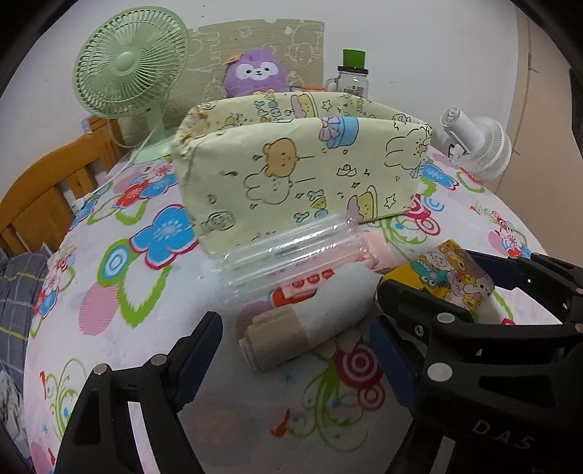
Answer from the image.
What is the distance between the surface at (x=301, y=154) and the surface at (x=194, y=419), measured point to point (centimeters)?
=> 16.9 cm
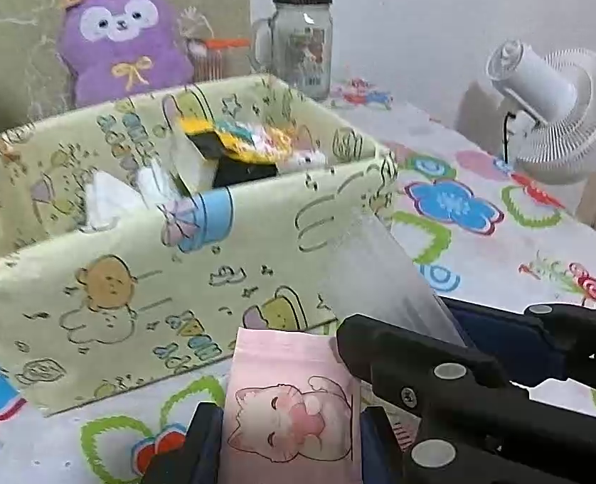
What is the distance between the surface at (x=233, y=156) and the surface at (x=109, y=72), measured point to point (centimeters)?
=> 30.8 cm
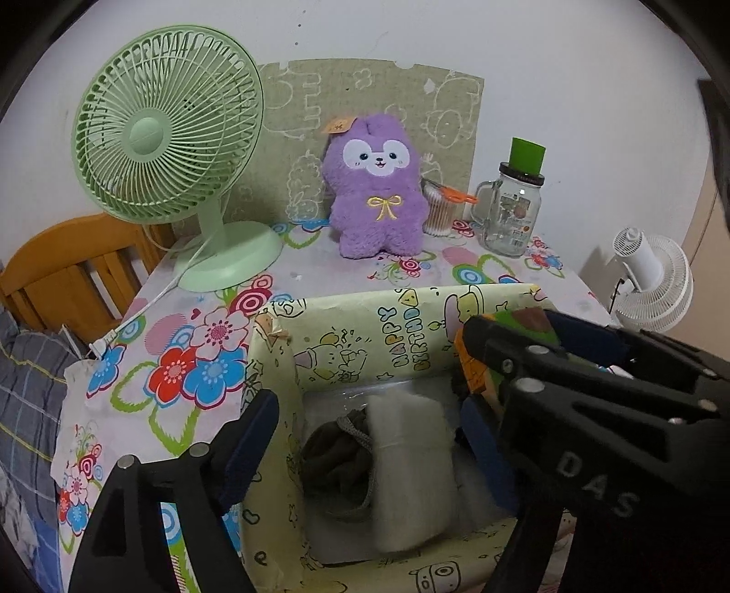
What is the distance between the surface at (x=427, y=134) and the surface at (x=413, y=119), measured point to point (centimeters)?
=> 3.5 cm
